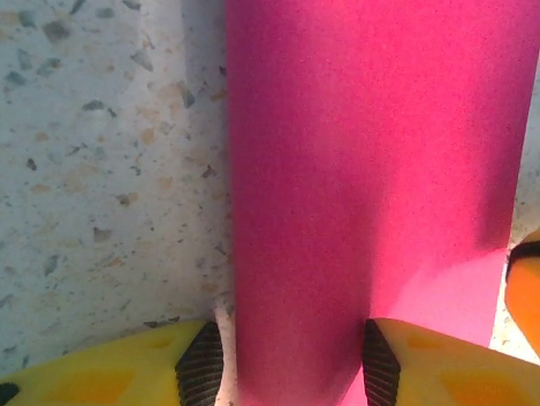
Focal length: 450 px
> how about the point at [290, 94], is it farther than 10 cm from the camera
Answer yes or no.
no
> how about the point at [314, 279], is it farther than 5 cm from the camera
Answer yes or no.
yes
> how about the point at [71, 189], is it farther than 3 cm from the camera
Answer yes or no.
yes
